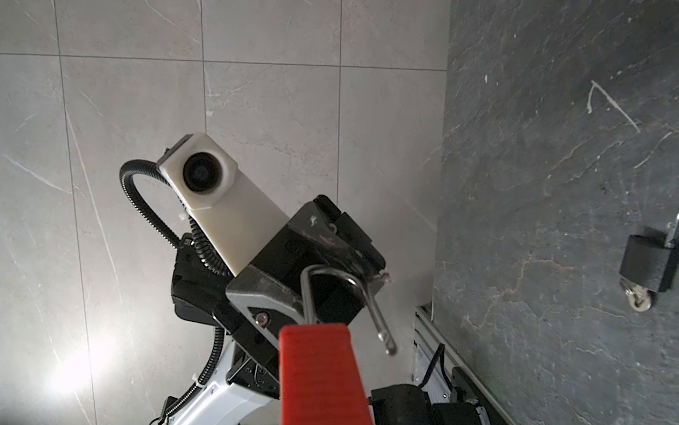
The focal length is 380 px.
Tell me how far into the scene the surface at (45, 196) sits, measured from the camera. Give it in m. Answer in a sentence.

Measured from the camera, the surface at (45, 196) is 0.706 meters away.

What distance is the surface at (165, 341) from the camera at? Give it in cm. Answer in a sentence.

The distance from the camera to the surface at (165, 341) is 74.8 centimeters.

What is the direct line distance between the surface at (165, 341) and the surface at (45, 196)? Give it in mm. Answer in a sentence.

The direct distance between the surface at (165, 341) and the surface at (45, 196) works out to 342 millimeters.

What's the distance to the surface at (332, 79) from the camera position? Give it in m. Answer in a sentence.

In camera coordinates, the surface at (332, 79) has a depth of 0.740 meters.

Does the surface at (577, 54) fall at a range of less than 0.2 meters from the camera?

nope

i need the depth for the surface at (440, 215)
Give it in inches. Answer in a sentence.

From the lens, the surface at (440, 215) is about 26.8 inches away.

